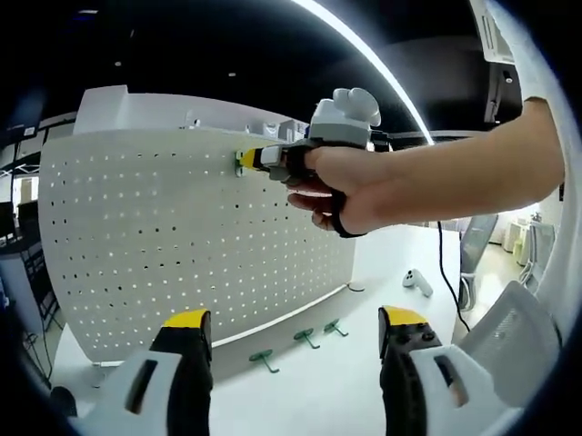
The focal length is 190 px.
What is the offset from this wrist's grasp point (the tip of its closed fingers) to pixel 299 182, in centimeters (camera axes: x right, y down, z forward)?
(1.0, -9.9, 10.8)

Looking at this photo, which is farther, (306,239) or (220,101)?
(220,101)

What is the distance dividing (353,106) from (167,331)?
23.9 centimetres

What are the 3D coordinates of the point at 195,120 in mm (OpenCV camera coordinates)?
(-1182, -1220, 1865)

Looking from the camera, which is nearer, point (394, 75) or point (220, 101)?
point (394, 75)

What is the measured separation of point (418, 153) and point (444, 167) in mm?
24

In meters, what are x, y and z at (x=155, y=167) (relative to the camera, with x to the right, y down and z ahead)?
(-0.185, -0.073, 0.204)

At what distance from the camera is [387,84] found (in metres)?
2.261

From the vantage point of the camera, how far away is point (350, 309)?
432 mm

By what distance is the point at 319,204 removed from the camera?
0.763 ft

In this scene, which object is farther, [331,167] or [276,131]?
[276,131]

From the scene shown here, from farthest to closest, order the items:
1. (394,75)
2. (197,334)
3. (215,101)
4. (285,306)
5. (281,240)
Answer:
(215,101) > (394,75) > (285,306) > (281,240) > (197,334)

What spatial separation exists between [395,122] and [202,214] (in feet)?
15.716

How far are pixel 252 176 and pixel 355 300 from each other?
40.7 centimetres

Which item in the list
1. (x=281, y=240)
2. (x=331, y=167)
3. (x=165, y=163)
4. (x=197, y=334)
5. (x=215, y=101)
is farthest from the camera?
(x=215, y=101)

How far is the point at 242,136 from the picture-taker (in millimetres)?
284

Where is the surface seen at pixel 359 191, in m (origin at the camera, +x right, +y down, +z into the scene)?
(0.055, -0.025, 0.151)

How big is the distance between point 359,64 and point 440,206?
2.900 meters

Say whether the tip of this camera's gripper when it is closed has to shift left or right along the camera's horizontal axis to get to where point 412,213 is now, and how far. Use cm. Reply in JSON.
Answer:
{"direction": "right", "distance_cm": 9.5}

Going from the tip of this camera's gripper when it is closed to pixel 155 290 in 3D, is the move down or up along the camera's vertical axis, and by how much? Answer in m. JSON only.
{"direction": "down", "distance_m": 0.051}

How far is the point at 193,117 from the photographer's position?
2.181m

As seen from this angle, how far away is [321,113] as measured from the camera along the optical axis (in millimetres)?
186

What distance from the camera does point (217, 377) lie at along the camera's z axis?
21.3 cm

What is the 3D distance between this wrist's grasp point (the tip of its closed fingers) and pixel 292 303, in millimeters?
318

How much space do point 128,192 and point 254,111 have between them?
3.173 m

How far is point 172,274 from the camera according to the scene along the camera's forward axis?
236mm

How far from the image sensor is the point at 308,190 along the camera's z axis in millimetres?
241
